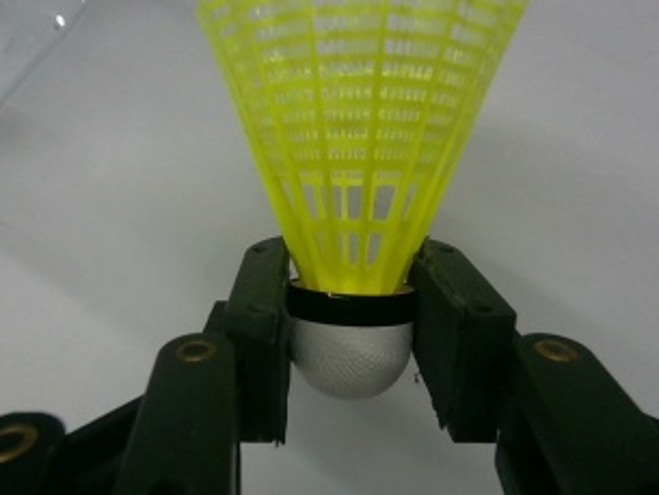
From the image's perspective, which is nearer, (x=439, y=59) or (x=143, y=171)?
(x=439, y=59)

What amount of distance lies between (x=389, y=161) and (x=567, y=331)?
10.2 cm

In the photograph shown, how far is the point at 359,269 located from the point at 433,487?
8.5 centimetres

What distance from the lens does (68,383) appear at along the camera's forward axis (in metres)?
0.142

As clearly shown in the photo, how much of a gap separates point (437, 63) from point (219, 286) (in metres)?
0.106

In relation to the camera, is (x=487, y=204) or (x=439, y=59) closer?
(x=439, y=59)

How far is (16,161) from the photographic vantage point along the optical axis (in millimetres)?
166

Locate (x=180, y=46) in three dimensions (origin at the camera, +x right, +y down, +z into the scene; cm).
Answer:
(-5.7, -7.7, 17.7)

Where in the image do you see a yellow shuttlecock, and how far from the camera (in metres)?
(361,152), 0.067 metres

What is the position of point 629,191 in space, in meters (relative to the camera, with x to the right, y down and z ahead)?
(0.095, -0.018, 0.152)

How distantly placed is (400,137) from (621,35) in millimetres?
150

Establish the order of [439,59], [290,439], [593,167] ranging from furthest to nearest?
[593,167] → [290,439] → [439,59]

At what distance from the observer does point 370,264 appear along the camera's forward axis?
0.249 feet

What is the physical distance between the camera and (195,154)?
16.3cm

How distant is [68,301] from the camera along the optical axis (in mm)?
150

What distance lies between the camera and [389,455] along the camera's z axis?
133mm

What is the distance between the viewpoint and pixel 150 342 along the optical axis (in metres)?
0.145

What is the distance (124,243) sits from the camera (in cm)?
15.5
